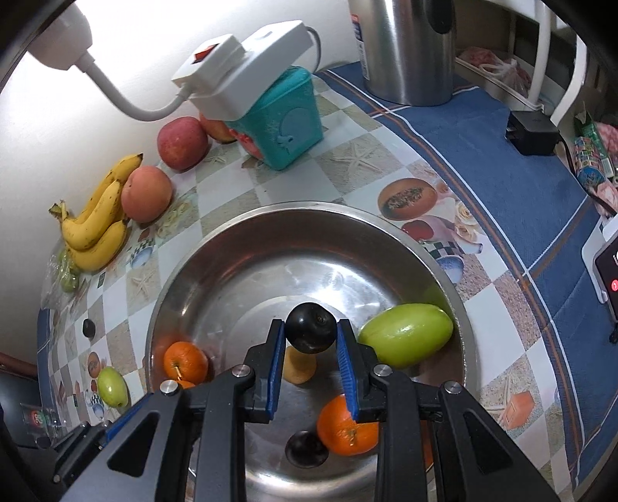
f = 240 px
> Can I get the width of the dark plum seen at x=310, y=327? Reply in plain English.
The dark plum seen at x=310, y=327 is approximately 3cm in width.
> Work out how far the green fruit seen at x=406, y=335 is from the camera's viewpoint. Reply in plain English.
The green fruit seen at x=406, y=335 appears at a camera distance of 11cm.
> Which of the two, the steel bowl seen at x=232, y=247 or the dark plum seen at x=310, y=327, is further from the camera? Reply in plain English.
When the steel bowl seen at x=232, y=247 and the dark plum seen at x=310, y=327 are compared by camera distance, the farther is the steel bowl.
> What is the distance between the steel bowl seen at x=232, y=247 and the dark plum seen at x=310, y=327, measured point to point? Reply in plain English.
The steel bowl seen at x=232, y=247 and the dark plum seen at x=310, y=327 sit about 10cm from each other.
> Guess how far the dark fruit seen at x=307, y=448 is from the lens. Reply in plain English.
Seen from the camera, the dark fruit seen at x=307, y=448 lies at a depth of 11cm.
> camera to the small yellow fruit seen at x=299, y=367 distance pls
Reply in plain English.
The small yellow fruit seen at x=299, y=367 lies at roughly 13cm from the camera.
